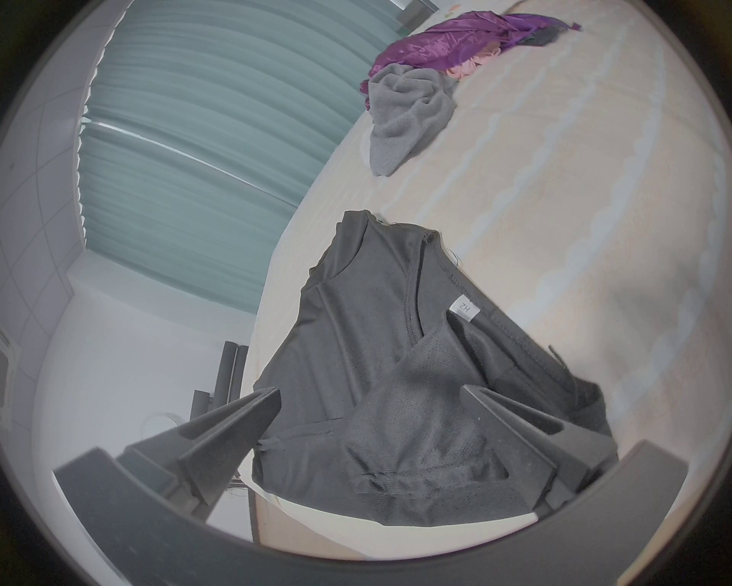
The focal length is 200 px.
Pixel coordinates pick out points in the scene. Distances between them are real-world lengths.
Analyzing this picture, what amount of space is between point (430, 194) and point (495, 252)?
11.9cm

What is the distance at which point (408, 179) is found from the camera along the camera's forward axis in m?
0.261

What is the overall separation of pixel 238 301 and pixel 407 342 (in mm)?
2767

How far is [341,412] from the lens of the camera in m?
0.198

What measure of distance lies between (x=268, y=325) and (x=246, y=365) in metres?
0.364

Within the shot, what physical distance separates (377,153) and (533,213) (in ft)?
0.947

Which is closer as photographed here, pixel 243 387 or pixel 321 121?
pixel 243 387

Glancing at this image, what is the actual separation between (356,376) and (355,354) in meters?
0.026

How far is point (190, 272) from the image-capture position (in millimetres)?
1811

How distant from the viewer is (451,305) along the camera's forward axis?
145 millimetres

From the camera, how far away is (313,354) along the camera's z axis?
30.0 cm

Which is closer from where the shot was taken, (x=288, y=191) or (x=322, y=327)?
(x=322, y=327)

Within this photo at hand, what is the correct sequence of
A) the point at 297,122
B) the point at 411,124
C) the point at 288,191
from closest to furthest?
the point at 411,124 < the point at 297,122 < the point at 288,191

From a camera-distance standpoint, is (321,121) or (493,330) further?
(321,121)

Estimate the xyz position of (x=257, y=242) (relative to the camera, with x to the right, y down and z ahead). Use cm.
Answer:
(-104.4, -48.4, 172.8)

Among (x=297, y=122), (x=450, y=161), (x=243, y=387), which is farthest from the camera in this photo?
(x=297, y=122)

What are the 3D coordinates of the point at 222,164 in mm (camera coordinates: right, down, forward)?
(-1108, -993, 1149)

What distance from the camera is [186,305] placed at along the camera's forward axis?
75.44 inches

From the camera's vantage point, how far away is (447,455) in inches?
3.92

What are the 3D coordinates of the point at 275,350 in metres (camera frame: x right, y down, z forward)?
(-0.238, 0.150, 0.482)

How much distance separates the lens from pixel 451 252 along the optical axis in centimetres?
16.7

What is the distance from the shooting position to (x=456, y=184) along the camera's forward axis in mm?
184

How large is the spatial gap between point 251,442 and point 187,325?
2.745 metres
